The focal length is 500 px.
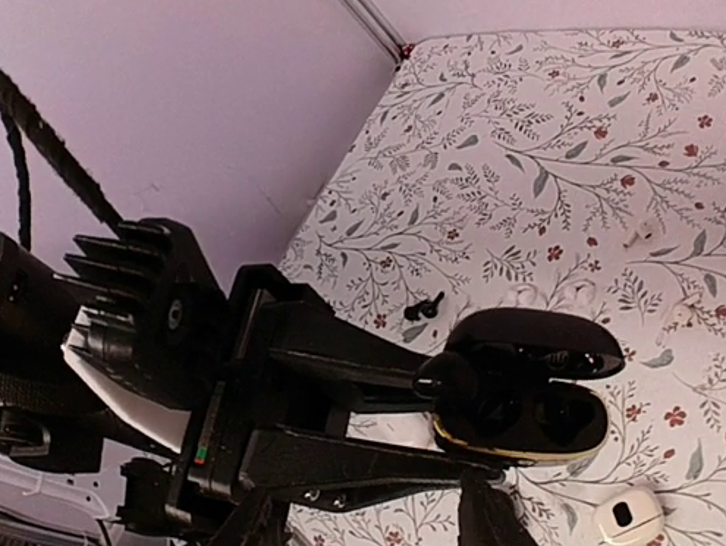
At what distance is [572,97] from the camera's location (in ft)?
1.739

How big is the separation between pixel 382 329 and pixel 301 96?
0.418 meters

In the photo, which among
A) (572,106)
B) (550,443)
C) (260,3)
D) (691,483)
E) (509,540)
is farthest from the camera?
(260,3)

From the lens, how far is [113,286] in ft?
0.310

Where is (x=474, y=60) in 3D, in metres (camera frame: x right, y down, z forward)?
(0.164, -0.308, 0.675)

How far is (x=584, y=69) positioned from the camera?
536 millimetres

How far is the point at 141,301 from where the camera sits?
9.5 centimetres

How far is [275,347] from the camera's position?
0.538 ft

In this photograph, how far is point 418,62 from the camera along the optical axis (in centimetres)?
76.0

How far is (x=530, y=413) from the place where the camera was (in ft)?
0.433

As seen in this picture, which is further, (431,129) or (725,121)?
(431,129)

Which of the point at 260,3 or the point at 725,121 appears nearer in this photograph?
the point at 725,121

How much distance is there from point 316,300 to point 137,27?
57.2 centimetres

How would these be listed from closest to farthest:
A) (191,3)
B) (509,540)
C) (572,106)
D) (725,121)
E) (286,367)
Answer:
(509,540) < (286,367) < (725,121) < (572,106) < (191,3)

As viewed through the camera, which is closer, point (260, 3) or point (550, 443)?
point (550, 443)

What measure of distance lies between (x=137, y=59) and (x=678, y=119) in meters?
0.662

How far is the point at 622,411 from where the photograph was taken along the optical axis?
14.08 inches

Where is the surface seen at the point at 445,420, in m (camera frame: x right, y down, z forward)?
(0.023, 0.041, 0.134)

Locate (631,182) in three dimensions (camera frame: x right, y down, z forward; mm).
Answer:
(264, -86, 438)

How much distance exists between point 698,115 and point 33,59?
0.771 meters

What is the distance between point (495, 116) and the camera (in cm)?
59.8

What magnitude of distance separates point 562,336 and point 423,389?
1.64 inches
